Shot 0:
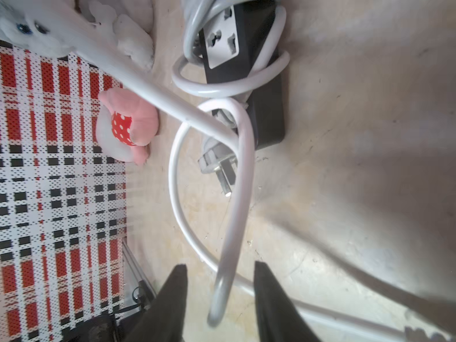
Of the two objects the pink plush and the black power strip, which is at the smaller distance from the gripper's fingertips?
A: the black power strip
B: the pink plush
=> A
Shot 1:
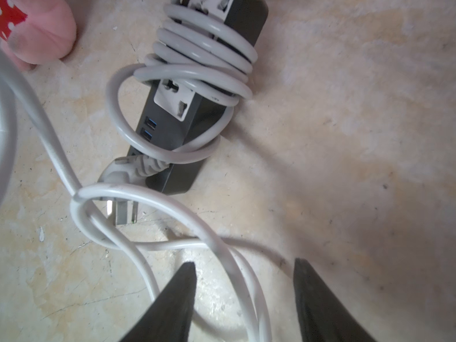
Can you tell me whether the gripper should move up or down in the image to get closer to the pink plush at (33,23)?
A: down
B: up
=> B
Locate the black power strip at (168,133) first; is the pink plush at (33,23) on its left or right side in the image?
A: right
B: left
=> B
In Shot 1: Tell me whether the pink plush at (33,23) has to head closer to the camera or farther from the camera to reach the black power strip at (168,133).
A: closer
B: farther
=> A
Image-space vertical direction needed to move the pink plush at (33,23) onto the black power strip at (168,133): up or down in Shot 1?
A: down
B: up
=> A
